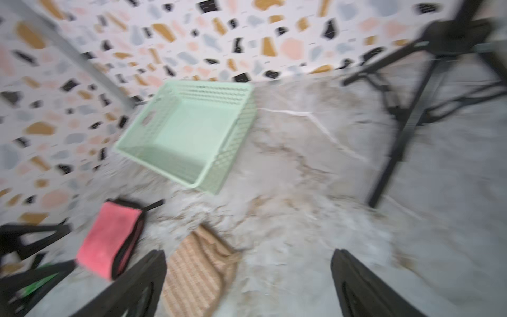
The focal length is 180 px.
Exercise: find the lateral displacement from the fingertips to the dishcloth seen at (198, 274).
0.097 meters to the left to line up with the dishcloth seen at (198, 274).
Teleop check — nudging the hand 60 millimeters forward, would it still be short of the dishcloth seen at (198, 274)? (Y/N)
Y.
